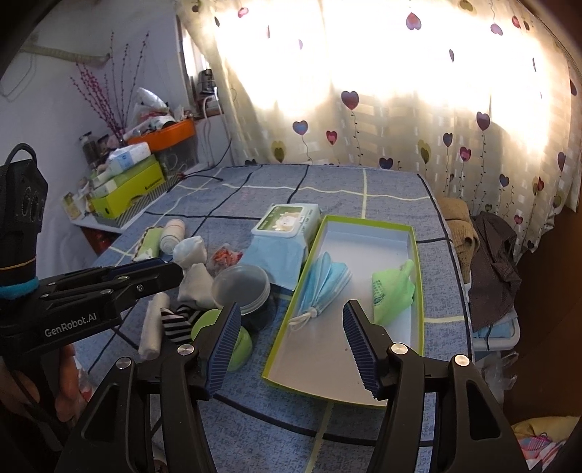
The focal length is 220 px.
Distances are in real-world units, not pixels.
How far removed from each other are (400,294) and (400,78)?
0.621 metres

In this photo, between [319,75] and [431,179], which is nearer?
[319,75]

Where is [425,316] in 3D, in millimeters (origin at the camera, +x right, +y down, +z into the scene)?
(177, 90, 246)

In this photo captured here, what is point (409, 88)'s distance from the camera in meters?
0.467

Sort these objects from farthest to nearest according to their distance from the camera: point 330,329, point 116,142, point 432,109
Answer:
point 116,142
point 432,109
point 330,329

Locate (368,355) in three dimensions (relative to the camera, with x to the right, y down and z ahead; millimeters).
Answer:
(31, 42, 77)

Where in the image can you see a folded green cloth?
(393, 291)

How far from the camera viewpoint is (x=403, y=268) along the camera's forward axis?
0.271 meters

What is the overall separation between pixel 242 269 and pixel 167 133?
0.712 metres

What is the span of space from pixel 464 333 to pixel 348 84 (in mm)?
694

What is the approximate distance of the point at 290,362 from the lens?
22.7cm

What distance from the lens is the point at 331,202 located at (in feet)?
1.538

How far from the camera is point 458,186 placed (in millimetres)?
601

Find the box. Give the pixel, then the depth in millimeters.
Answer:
[416, 278], 260 millimeters

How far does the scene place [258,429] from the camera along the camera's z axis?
170 millimetres

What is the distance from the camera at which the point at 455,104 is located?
0.437 meters

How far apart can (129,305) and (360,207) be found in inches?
17.04

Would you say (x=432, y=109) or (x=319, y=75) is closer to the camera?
(x=432, y=109)

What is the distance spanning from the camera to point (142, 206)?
0.613 m
